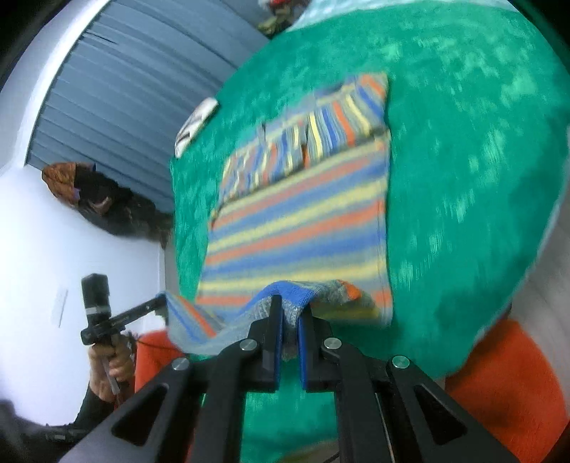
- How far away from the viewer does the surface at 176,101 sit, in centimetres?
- 164.6 centimetres
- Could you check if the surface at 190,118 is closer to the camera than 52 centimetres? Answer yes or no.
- no
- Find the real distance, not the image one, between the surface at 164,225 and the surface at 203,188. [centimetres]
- 194.8 centimetres
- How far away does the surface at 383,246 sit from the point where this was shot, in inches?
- 7.1 inches
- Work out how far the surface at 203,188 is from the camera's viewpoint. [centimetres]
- 58.6 centimetres
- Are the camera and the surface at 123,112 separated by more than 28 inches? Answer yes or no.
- yes
